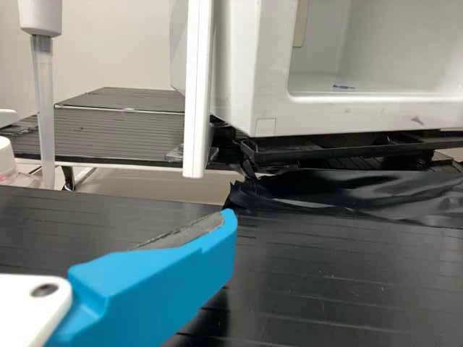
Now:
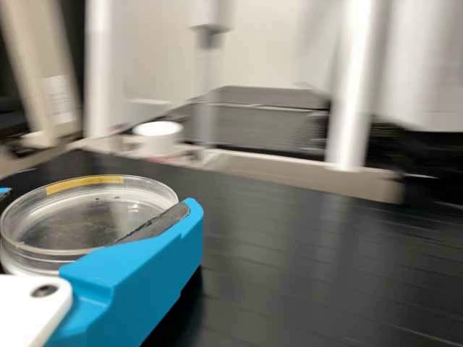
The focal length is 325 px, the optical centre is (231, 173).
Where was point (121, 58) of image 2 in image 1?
out of view
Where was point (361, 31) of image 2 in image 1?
[194, 42]
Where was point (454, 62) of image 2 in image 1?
[280, 73]
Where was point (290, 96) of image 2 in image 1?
[170, 99]
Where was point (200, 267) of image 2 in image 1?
hidden
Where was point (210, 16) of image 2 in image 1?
[36, 19]
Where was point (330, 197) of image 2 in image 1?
[180, 207]
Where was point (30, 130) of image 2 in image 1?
out of view
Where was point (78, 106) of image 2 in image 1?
out of view
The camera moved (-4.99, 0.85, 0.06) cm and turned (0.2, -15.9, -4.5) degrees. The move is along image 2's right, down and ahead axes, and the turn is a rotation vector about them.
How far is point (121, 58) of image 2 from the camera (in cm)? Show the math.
Match in image 1: out of view, so can't triangulate
Depth ≈ 38.6 cm
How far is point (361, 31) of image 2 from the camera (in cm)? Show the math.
Match in image 1: (194, 42)
Lens distortion: small
Without the rotation = (194, 42) rotated by (-0.2, 15.9, 4.5) degrees = (295, 43)
Disparity in x = 295 − 361 = -66 px
Pixels from centre = 295 − 231 = 64 px
Depth = (focal length × move right − pixels from centre × move ahead) ÷ disparity = (325 × (-4.99) − 64 × 0.06) ÷ (-66) = (-1621.75 − 3.84) ÷ (-66) = -1625.59 ÷ (-66) = 24.6 cm
